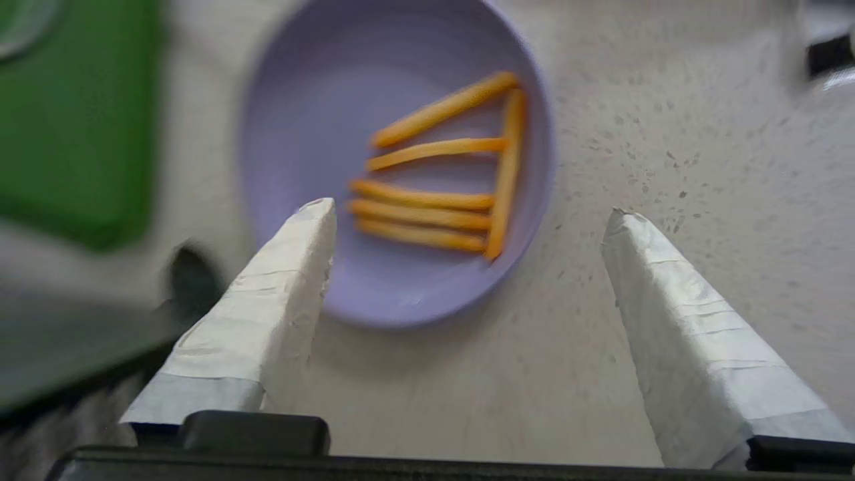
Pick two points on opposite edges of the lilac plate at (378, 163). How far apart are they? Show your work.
Actual size ~ 19.3 cm
Opposite edges: (241, 163), (554, 163)
Size in the image = 554 - 241 = 313 px
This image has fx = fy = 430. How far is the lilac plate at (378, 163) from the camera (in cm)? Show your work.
Distance from the camera = focal length * actual size / size in the image = 430 * 19.3 / 313 = 26.5 cm
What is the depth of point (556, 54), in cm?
23.3
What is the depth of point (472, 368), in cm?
27.5
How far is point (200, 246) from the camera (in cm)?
33.2
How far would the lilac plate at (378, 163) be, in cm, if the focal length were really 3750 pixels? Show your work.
Distance from the camera = focal length * actual size / size in the image = 3750 * 19.3 / 313 = 231.2 cm
